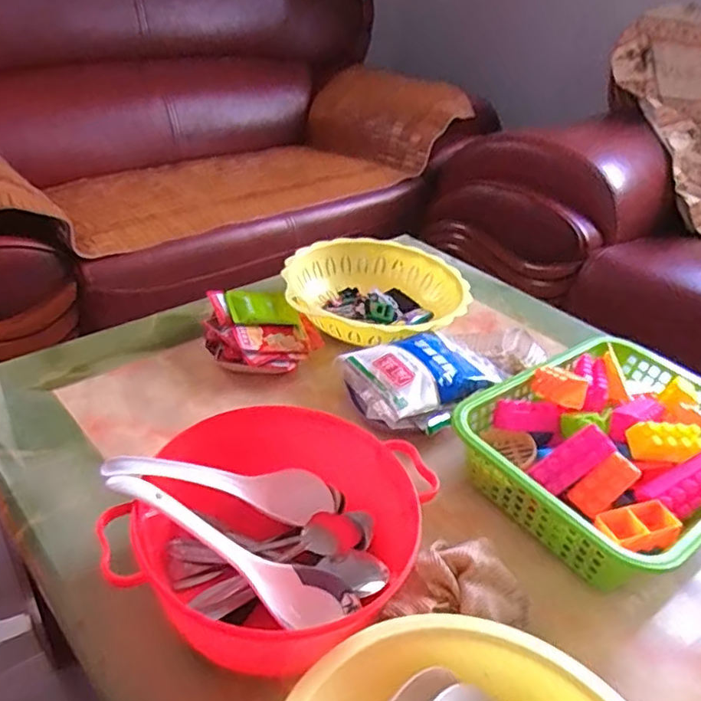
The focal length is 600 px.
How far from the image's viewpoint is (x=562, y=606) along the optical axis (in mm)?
529

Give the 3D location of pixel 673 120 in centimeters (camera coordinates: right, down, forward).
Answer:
(82.2, -58.7, 161.5)

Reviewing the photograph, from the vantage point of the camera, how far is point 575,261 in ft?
4.548

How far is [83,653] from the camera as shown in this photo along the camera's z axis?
43.7 centimetres

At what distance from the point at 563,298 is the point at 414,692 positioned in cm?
112.8

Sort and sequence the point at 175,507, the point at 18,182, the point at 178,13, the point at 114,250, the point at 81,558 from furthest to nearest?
the point at 178,13, the point at 114,250, the point at 18,182, the point at 81,558, the point at 175,507

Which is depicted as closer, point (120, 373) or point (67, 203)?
point (120, 373)

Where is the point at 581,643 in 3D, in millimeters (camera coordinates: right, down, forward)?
(187, 240, 498)

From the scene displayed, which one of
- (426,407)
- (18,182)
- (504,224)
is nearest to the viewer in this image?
(426,407)

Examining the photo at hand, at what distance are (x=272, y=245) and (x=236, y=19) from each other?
0.884 meters

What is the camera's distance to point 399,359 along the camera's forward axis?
0.677m

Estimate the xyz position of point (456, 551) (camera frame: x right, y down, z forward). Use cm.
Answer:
(8.6, 16.6, 49.6)

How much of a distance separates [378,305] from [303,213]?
26.59 inches

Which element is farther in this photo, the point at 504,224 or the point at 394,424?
the point at 504,224

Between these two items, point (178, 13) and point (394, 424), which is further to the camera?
point (178, 13)

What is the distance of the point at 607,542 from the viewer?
48.2cm

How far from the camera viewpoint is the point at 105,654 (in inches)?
17.08

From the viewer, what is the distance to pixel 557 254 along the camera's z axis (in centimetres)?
142.7

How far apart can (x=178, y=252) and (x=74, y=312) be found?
237 millimetres

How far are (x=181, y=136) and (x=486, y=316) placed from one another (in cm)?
119.4

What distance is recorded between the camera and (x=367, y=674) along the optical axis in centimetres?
39.9

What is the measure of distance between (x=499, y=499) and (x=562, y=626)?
0.389 feet

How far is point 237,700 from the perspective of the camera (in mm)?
422
